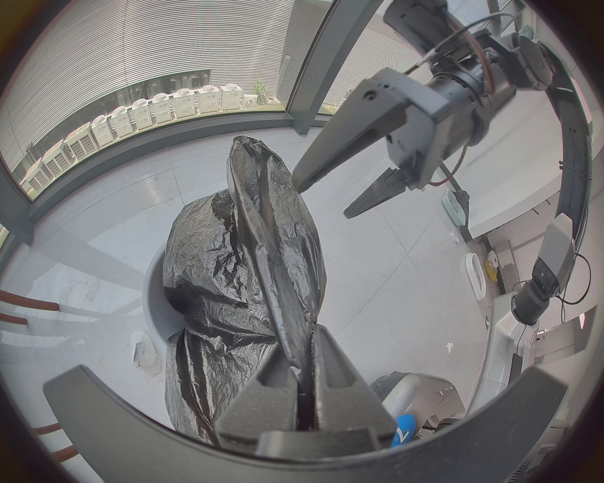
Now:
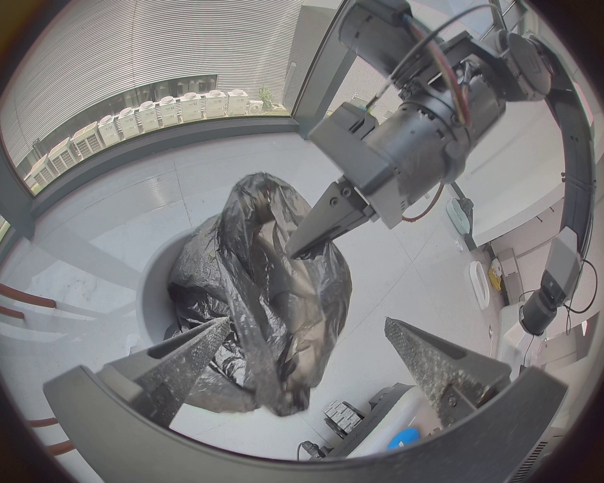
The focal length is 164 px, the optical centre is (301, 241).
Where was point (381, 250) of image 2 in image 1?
[377, 242]
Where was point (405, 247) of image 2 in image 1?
[400, 239]
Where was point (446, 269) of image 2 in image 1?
[442, 261]
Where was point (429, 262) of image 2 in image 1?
[424, 254]
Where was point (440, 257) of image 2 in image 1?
[436, 248]
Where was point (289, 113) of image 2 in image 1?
[283, 107]
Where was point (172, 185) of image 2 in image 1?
[169, 183]
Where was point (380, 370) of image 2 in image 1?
[377, 359]
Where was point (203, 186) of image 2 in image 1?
[200, 183]
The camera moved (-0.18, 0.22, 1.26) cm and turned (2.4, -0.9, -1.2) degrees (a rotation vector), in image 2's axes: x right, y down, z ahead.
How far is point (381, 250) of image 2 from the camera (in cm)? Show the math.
In image 1: (377, 242)
Lens distortion: small
Without the rotation = (377, 242) rotated by (-2.4, 0.9, 1.2) degrees = (380, 251)
Parallax in x = 380 − 381 = -1 px, too small to triangulate
Estimated depth ≈ 68.8 cm
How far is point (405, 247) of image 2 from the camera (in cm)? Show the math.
In image 1: (400, 239)
Lens distortion: too large to triangulate
Estimated depth ≈ 76.8 cm
